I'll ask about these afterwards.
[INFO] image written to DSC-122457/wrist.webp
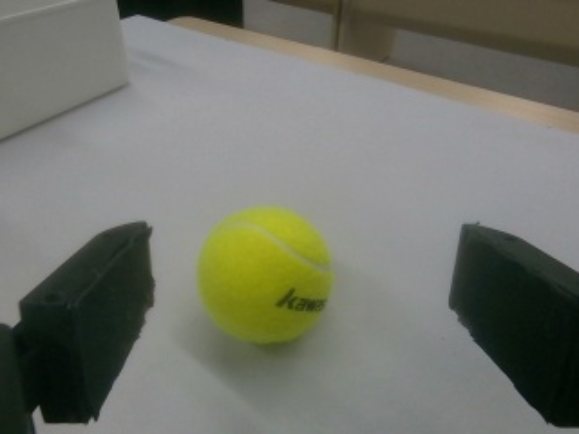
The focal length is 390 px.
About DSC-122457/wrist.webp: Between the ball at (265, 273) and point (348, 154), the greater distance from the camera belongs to point (348, 154).
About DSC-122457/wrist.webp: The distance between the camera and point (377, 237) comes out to 27.0 cm.
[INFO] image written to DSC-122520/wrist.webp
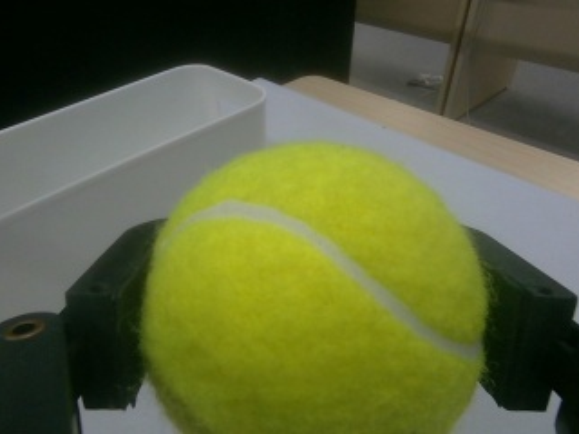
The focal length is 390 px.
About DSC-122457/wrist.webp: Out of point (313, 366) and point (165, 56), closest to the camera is point (313, 366).
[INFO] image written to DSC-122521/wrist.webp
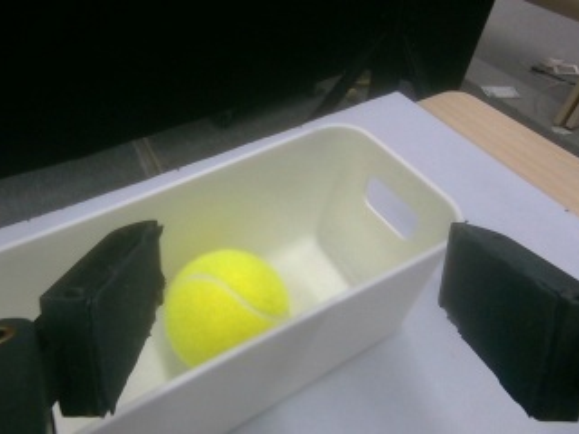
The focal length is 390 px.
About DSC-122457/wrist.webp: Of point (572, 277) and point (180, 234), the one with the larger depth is point (180, 234).
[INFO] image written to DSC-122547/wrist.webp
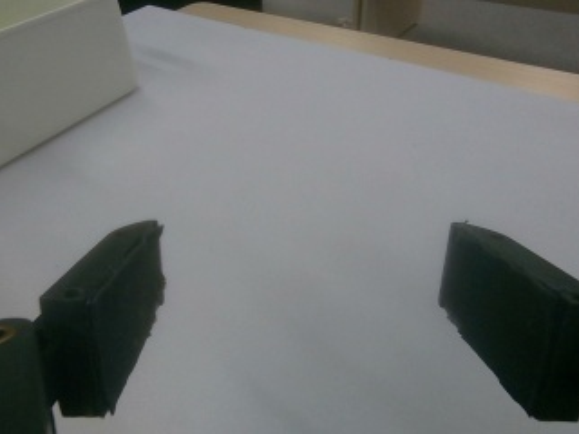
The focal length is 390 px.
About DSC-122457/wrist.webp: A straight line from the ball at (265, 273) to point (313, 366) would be 6.7 cm long.
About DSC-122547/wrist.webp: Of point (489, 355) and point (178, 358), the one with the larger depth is point (178, 358).
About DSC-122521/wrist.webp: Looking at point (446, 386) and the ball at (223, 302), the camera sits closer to the ball at (223, 302).
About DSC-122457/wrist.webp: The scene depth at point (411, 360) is 20.7 cm.
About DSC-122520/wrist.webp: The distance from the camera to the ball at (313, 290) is 4.8 cm.
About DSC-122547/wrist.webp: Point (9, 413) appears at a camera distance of 4.4 cm.
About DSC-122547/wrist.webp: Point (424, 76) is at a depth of 38.9 cm.
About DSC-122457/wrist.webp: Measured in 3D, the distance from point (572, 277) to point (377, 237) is 19.6 cm.
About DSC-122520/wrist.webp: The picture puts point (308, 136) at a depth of 41.3 cm.
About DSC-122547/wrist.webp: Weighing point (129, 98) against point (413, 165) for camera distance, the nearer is point (413, 165).
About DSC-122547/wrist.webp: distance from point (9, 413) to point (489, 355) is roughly 8.4 cm
